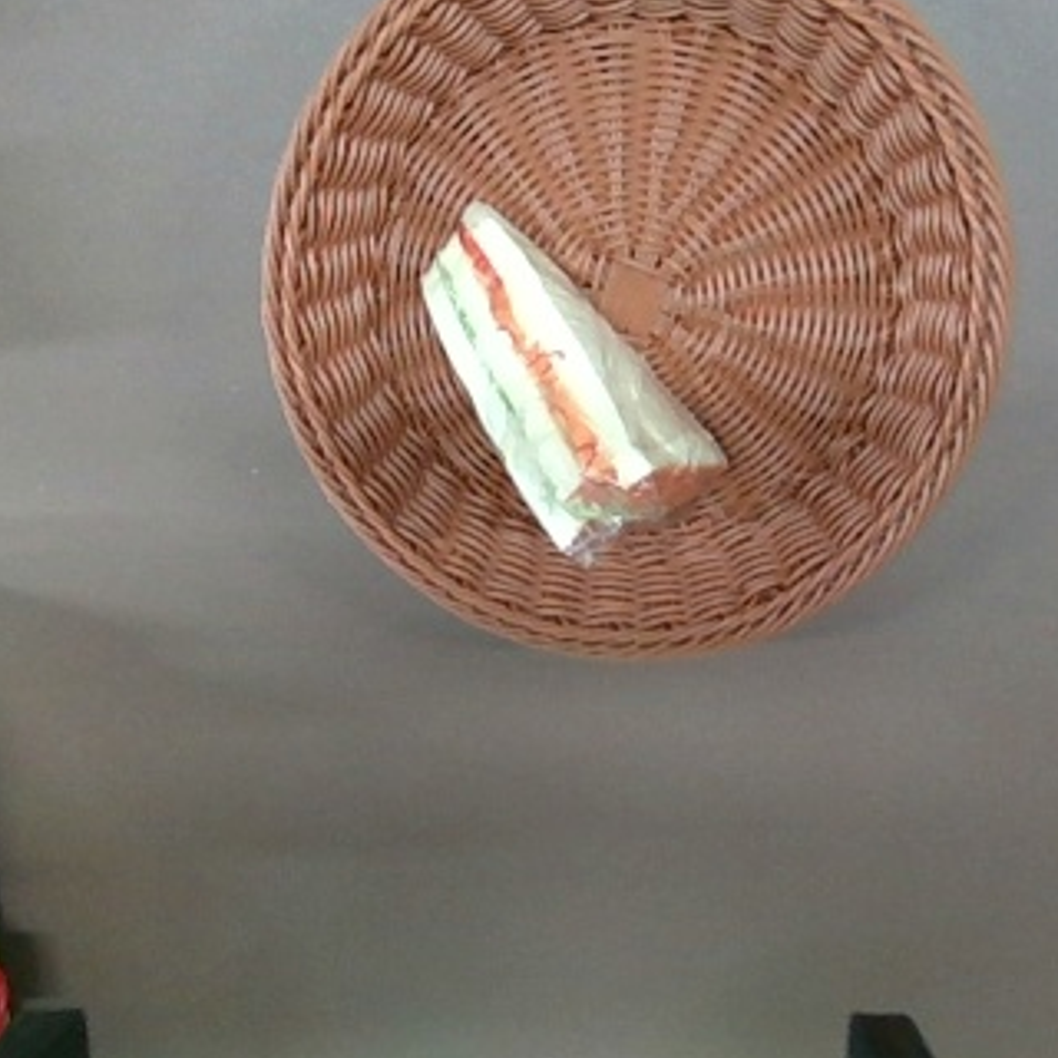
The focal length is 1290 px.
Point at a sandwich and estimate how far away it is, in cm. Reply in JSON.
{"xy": [567, 385], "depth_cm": 47.5}
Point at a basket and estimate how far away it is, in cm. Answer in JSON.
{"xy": [831, 209], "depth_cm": 52.7}
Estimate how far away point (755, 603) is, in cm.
55.5
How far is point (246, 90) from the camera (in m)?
0.538
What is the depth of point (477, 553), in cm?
57.2
